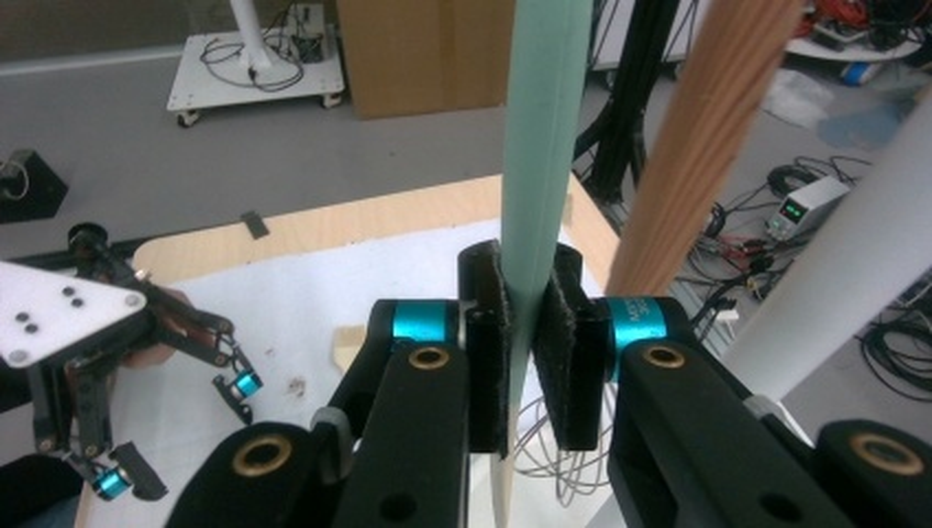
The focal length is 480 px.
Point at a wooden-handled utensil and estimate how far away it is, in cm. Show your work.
Pixel: (704, 133)
Endpoints: (662, 127), (734, 160)
Size in pixels = sqrt((734 - 662)^2 + (160 - 127)^2) = 79 px
Physical size: about 1.7 cm
Distance from the camera = focal length * physical size / size in pixels = 480 * 1.7 / 79 = 10.3 cm
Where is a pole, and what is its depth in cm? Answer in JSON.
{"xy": [836, 273], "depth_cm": 10.0}
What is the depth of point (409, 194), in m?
0.67
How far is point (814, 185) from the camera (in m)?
1.45
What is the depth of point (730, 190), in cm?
170.8
